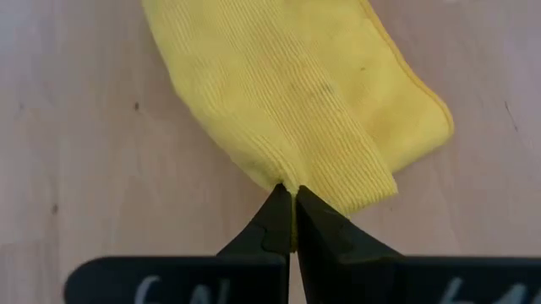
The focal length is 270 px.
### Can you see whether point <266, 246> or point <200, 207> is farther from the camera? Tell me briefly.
Point <200, 207>.

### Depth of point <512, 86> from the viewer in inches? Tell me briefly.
7.8 inches from the camera.

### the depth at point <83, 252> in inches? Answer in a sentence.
It's 6.2 inches away.

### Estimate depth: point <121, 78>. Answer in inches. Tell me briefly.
About 7.1 inches.

